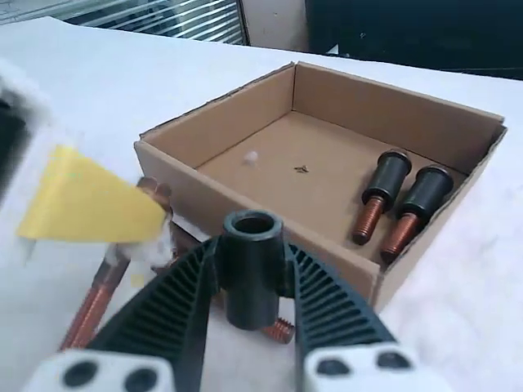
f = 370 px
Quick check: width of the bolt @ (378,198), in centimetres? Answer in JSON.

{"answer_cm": 1.9}

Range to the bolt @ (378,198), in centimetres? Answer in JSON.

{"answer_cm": 23.4}

